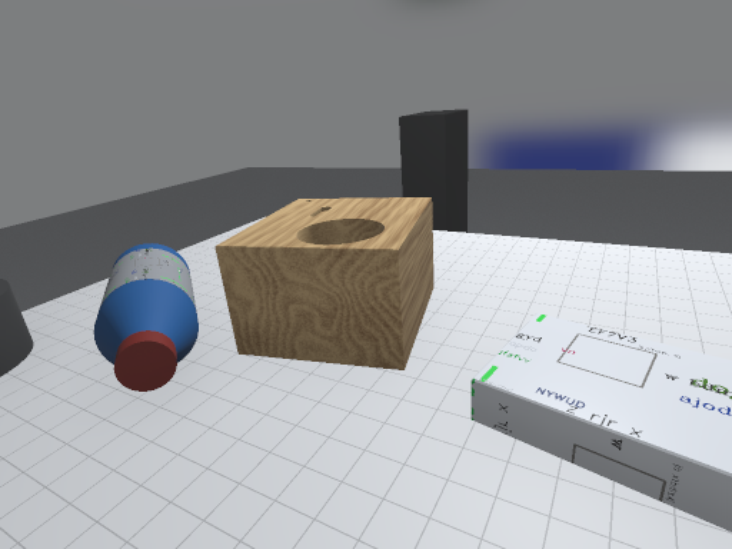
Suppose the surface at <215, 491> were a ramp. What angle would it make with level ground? Approx. 0 degrees.
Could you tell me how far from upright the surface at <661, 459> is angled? Approx. 1 degree.
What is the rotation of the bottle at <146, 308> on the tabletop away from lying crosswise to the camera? Approx. 67 degrees.
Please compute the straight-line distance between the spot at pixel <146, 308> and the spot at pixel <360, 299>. Approx. 123mm.
